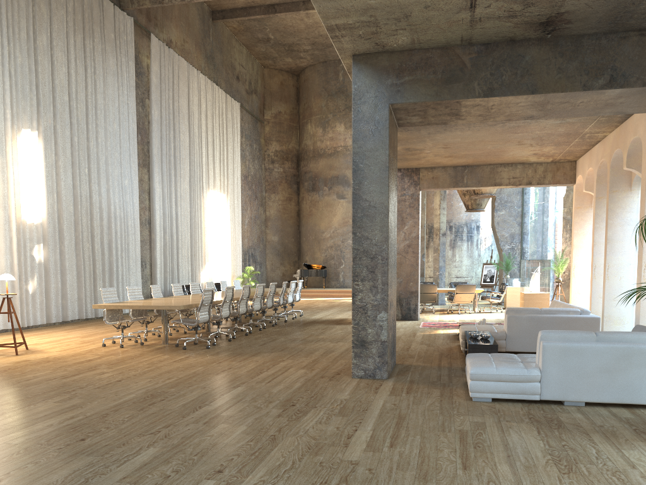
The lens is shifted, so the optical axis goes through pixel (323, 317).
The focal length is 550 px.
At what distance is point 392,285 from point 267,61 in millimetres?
24060

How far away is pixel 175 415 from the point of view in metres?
5.13

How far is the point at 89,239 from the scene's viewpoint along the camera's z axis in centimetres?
1445

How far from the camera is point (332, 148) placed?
27748 millimetres

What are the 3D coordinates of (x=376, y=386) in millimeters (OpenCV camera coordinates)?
(621, 789, 6382)

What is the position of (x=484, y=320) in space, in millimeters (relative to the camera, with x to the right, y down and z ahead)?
(3071, 56, 10522)

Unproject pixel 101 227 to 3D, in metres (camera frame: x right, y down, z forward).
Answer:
(-5.97, -2.42, 14.97)

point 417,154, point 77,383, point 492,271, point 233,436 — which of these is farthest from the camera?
point 492,271

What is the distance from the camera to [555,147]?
11.6 m

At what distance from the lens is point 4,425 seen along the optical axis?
15.8 ft

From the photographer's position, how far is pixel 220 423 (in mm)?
4874

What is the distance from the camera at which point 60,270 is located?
13.5 meters

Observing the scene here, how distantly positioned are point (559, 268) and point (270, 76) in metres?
20.3

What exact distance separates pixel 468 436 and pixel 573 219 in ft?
35.0

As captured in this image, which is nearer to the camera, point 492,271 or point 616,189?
point 616,189

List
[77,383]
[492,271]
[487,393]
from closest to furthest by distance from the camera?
[487,393] → [77,383] → [492,271]

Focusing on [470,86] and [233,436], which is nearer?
[233,436]

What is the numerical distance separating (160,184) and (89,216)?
3.88 metres

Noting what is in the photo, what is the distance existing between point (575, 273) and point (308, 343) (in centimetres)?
738

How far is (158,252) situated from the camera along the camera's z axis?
17.9 metres

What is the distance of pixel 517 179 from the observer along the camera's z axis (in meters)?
13.4

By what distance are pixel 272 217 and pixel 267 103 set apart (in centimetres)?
578

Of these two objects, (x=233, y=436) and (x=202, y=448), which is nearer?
(x=202, y=448)
